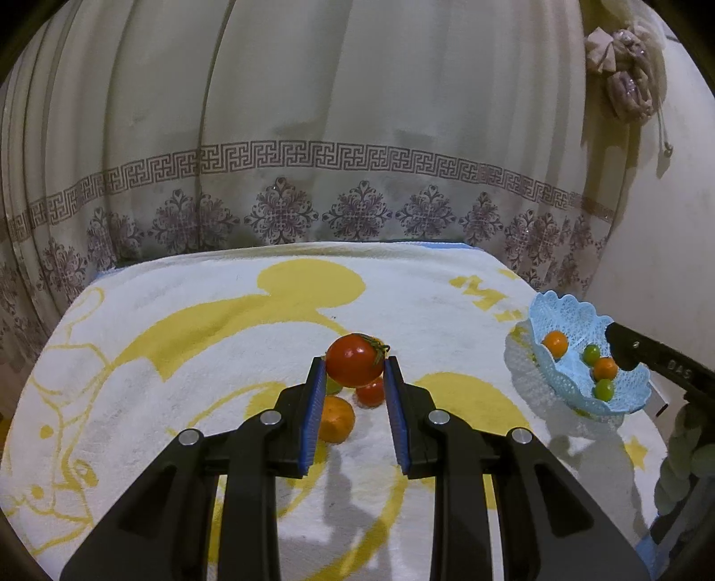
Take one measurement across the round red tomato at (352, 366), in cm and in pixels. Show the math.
True size ≈ 2.5 cm
Opposite edges: (347, 386), (362, 334)
Size in pixels = √((362 − 347)² + (386 − 334)²) = 54 px
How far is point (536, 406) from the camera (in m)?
0.228
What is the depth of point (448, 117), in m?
0.446
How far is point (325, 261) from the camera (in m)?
0.447
